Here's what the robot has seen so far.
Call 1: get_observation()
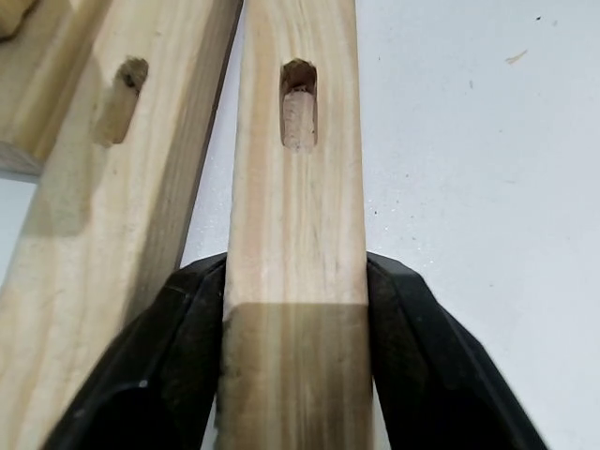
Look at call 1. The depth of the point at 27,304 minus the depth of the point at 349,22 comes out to -29 mm.
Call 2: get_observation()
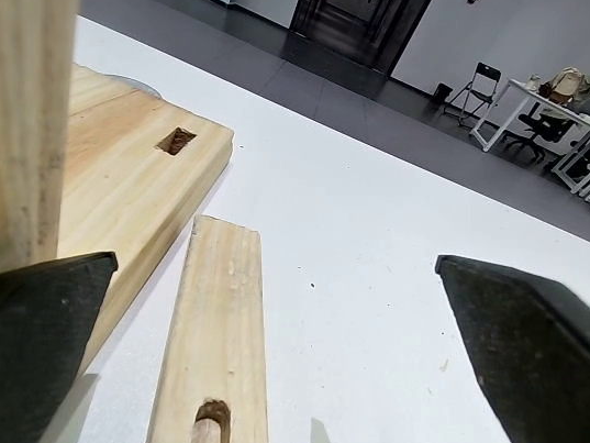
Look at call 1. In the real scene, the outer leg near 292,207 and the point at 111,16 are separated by 99 mm, point to point.
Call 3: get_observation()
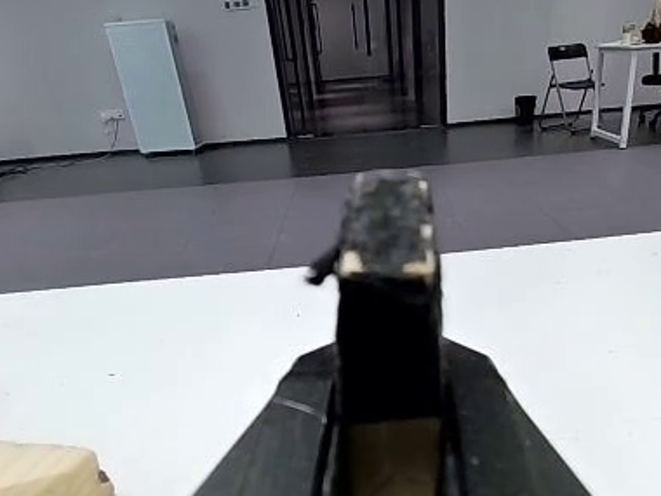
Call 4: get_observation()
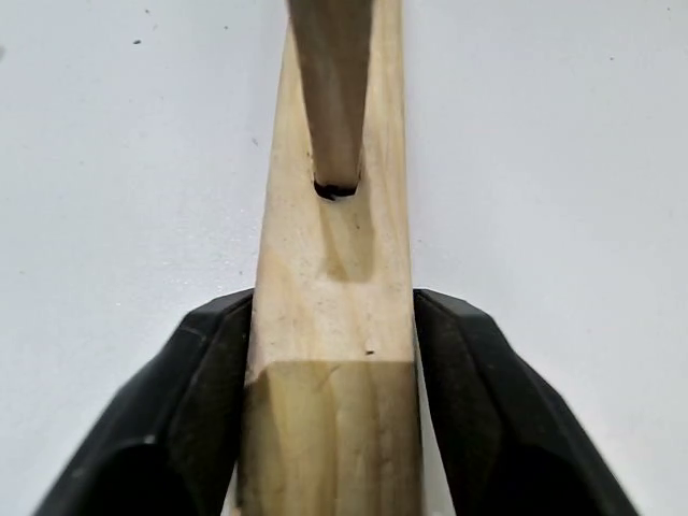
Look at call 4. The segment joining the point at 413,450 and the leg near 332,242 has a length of 54 mm.
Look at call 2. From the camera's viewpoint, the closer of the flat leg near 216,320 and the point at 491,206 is the flat leg near 216,320.
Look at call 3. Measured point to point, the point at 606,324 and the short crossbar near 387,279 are 302 mm apart.
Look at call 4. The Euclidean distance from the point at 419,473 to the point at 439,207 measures 79 mm.
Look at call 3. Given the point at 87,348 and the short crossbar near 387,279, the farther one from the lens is the point at 87,348.
